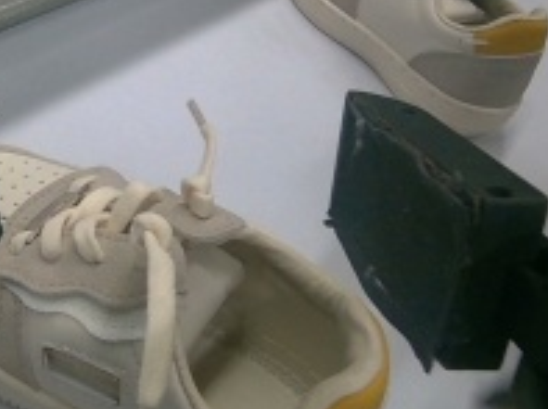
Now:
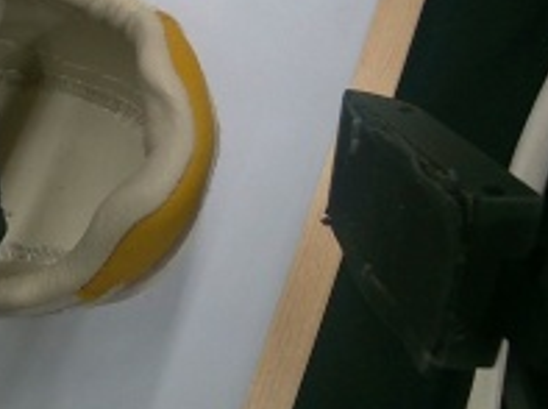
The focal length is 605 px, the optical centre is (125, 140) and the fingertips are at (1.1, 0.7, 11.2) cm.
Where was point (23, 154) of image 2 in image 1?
[217, 387]
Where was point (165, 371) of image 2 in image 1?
out of view
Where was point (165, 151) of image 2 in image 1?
[363, 361]
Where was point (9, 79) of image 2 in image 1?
[216, 337]
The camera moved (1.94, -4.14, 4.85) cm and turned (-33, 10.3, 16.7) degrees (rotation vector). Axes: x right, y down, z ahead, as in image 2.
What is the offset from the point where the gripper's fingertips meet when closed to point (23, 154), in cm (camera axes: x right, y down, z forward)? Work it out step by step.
Same point in image 1: (217, 387)
Lens distortion: small
With the camera's turn undone = (217, 387) rotated by (33, -10.3, -16.7) degrees = (117, 9)
Disparity in y = 9 - 154 = -145 px
Pixels from centre = 9 - 140 = -131 px
Depth = (focal length * move down - pixels from centre * move ahead) / disparity = (605 * (-4.14) - (-131) * 4.85) / (-145) = (-2504.7 - (-635.35)) / (-145) = -1869.35 / (-145) = 12.9 cm
Right of the camera = (x - centre x) * depth / focal length = (23 - 125) * 12.9 / 605 = -2.2 cm
Down from the camera = (y - centre y) * depth / focal length = (154 - 140) * 12.9 / 605 = 0.3 cm
Offset = (right, down, depth) - fingertips = (-2.2, 0.3, 12.9) - (1.1, 0.7, 11.2) = (-3.3, -0.4, 1.7) cm
Would closing now pinch that exact spot? no
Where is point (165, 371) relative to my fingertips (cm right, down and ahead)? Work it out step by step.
Same point in image 1: out of view, so can't triangulate
Estimated depth ≈ 14.9 cm
Right of the camera = (x - centre x) * depth / focal length = (165 - 125) * 14.9 / 605 = 1.0 cm
Down from the camera = (y - centre y) * depth / focal length = (371 - 140) * 14.9 / 605 = 5.7 cm
Offset = (right, down, depth) - fingertips = (1.0, 5.7, 14.9) - (1.1, 0.7, 11.2) = (-0.1, 5.0, 3.7) cm
Would closing now pinch that exact spot? no
